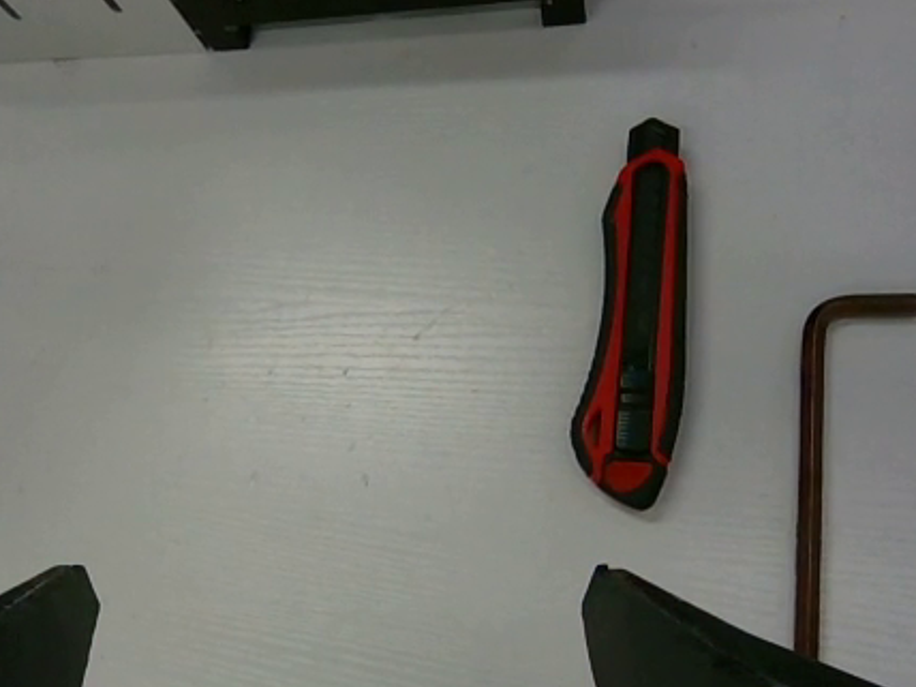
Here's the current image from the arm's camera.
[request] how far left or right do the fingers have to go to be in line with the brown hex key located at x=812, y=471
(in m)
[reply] It's 0.178 m right.
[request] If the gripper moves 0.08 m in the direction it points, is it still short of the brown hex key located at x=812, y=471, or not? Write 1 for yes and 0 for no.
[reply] 1
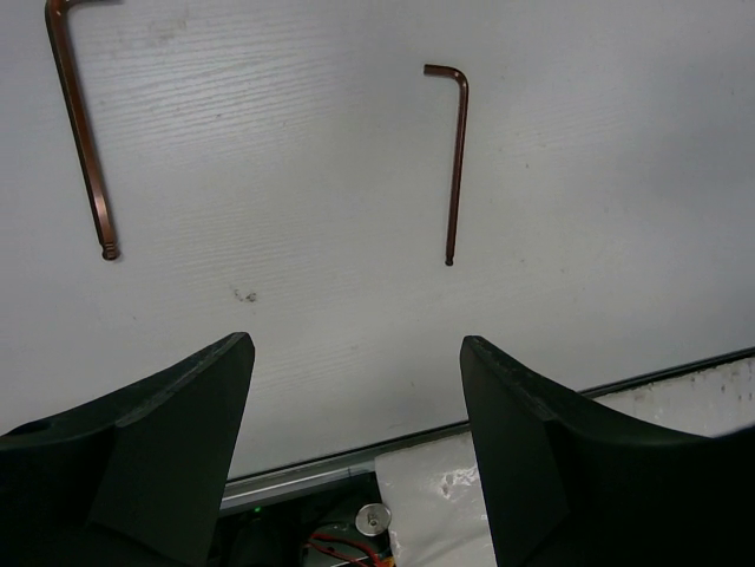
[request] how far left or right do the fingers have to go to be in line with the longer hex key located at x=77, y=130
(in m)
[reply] It's 0.193 m left.
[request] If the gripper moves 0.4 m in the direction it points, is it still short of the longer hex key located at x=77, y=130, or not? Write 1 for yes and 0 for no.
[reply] 0
